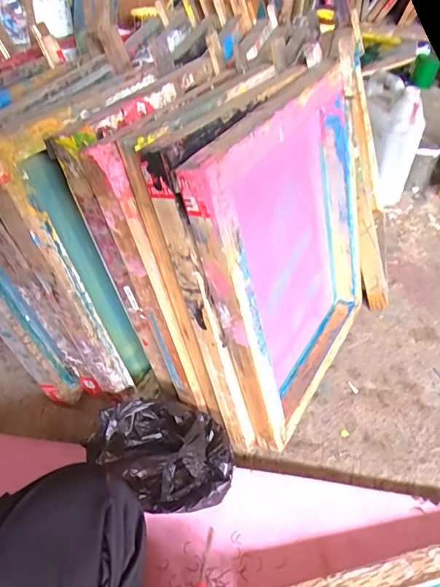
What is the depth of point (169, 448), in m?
0.580
